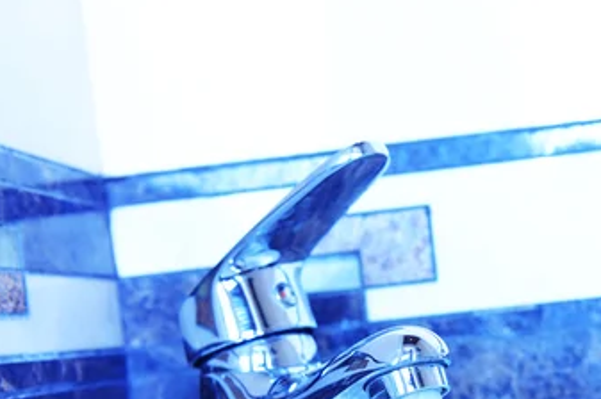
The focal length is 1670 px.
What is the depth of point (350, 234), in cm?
66.4
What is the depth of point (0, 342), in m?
0.578
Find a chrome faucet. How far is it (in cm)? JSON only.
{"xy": [288, 385], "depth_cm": 58.7}
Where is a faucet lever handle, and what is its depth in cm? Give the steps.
Pixel: (275, 259)
Opposite edges: (189, 360), (373, 143)
Size in the image = √((373 - 189)² + (360 - 143)²) = 285 px
Actual size ≈ 10.0 cm
Depth = focal length × actual size / size in the image = 1670 × 10.0 / 285 = 58.6 cm
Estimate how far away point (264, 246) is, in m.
0.585
